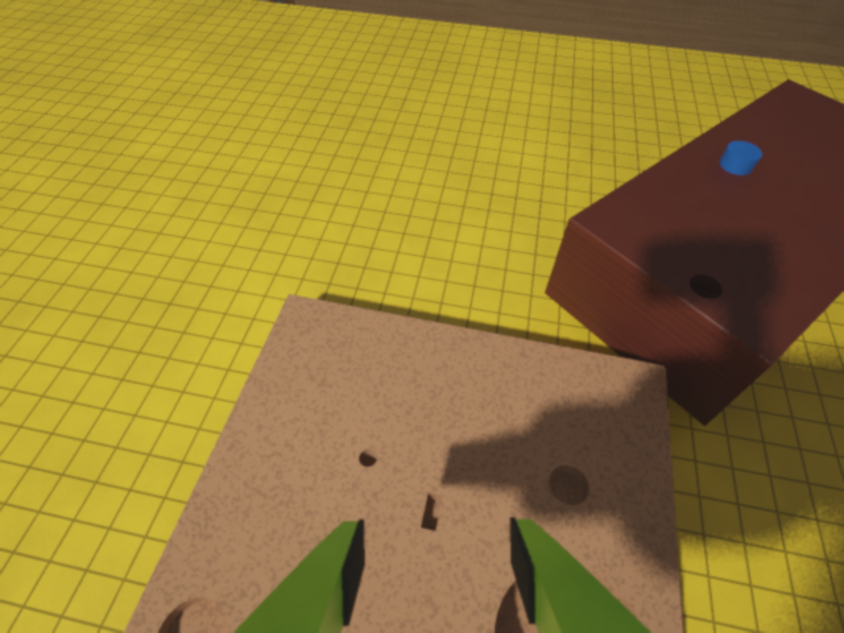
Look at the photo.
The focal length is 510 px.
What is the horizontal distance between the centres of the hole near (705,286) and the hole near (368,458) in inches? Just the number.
6.0
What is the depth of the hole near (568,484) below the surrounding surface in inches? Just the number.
0.3
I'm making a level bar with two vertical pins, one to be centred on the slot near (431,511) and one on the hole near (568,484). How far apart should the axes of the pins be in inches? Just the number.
2.1
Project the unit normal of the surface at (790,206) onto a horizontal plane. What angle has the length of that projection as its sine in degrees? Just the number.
0
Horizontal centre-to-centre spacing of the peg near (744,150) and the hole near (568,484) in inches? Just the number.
7.3
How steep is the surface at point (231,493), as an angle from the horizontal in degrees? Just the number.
0
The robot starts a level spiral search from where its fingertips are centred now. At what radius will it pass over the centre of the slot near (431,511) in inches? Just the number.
0.9
